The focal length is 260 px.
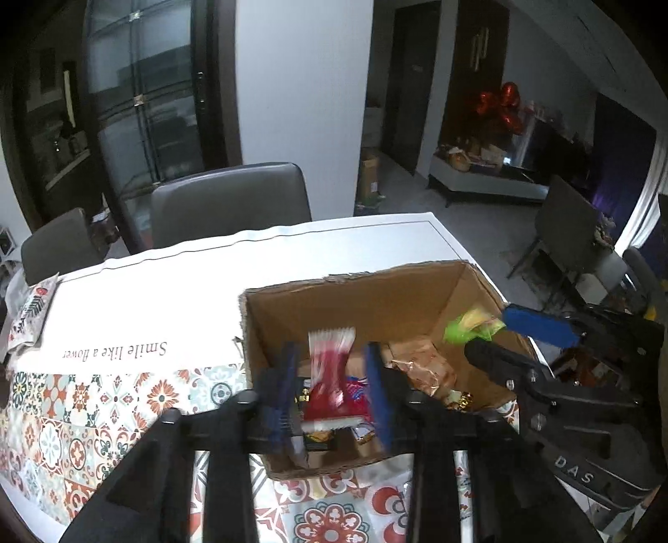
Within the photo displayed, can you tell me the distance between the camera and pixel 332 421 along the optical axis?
0.323 feet

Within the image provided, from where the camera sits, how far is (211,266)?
437mm

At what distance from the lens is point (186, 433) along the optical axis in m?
0.063

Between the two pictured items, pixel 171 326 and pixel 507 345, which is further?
pixel 171 326

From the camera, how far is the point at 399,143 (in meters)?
2.677

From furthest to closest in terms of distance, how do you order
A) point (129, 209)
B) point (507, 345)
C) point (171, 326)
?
point (129, 209)
point (171, 326)
point (507, 345)

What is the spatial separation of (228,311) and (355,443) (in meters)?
0.261

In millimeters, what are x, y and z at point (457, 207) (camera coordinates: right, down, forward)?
(1194, -725, 2142)

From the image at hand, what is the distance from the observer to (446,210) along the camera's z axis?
207.2 cm

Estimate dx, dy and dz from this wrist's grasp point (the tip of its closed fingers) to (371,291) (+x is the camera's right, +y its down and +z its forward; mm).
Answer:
(38, -28, 108)

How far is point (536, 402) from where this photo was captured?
7.2 centimetres

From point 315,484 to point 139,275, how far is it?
479mm

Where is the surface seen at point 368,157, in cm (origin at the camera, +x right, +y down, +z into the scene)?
(20.8, -70.8, 130.5)

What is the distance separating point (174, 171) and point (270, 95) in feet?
2.093

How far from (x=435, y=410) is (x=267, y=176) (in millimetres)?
548

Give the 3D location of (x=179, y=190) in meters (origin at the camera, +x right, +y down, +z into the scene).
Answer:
(-0.334, -0.207, 0.468)

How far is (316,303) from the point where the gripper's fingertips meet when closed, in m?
0.102

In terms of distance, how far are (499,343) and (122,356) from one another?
509 millimetres

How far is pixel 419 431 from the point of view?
2.53 inches

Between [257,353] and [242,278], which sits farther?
[242,278]

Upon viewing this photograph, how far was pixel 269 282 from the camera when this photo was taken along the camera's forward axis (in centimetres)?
41.8

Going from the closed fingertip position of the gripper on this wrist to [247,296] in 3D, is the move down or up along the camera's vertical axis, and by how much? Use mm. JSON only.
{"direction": "up", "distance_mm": 25}

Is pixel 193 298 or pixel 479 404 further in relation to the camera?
pixel 193 298

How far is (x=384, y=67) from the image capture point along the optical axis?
2354 mm

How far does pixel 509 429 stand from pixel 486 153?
275.2 centimetres

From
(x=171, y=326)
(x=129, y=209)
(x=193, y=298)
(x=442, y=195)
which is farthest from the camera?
(x=442, y=195)

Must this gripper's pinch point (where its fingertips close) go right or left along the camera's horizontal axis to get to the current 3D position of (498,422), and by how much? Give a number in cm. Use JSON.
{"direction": "right", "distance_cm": 5.5}
